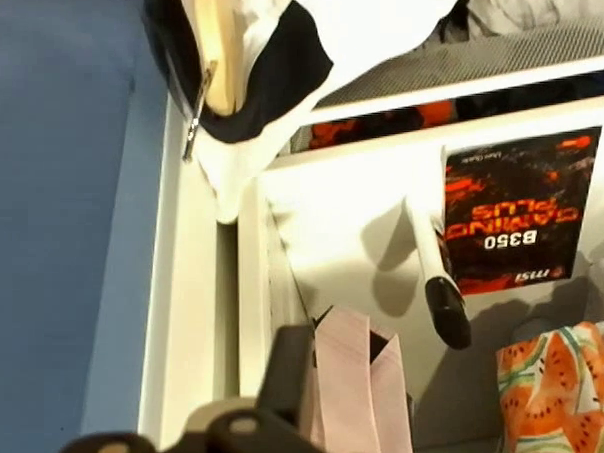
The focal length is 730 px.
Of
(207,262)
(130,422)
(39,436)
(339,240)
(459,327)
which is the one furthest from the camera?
(339,240)

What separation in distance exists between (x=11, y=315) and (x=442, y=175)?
16.19 inches

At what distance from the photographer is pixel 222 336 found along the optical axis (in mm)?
504

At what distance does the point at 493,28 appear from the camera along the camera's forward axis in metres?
0.844

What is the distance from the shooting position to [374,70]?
74.3cm

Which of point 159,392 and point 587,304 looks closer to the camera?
point 159,392

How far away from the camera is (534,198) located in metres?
0.676

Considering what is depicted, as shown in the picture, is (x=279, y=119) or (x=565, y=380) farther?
(x=565, y=380)

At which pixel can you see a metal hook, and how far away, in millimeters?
[199,109], 473 millimeters

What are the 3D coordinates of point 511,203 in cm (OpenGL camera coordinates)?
(19.8, 2.2, -68.1)

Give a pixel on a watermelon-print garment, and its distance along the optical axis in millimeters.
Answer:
(573,425), 609 millimeters

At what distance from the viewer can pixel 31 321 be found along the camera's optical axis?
0.333 m

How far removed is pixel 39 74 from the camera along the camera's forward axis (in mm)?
474

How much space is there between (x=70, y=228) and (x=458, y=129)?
36.7cm

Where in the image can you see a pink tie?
[364,396]

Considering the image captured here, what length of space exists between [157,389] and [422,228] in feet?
1.107

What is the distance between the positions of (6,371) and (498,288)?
1.854 feet

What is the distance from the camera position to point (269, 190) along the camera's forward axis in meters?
0.655

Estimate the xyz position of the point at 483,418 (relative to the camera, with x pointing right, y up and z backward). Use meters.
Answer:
(0.250, -0.265, -0.980)

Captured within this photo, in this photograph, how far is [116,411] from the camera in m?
0.322
